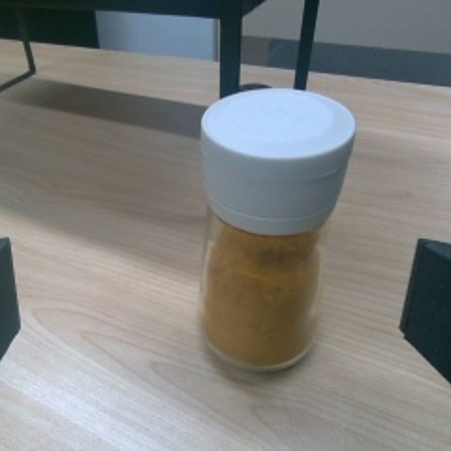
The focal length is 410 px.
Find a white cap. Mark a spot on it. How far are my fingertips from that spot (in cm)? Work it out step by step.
Where the fingertips would meet: pixel (204, 257), depth ≈ 11.2 cm
White cap: pixel (277, 132), depth ≈ 17.5 cm
Forward = object depth - fingertip depth = 17.5 - 11.2 = 6.3 cm
Right of the fingertips ≈ 3.6 cm
Down from the fingertips ≈ -4.9 cm
Distance = √(forward² + right² + down²) = √(6.3² + 3.6² + (-4.9)²) = 8.8 cm
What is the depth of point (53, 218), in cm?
40.6
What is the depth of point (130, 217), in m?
0.401
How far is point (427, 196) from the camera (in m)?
0.396
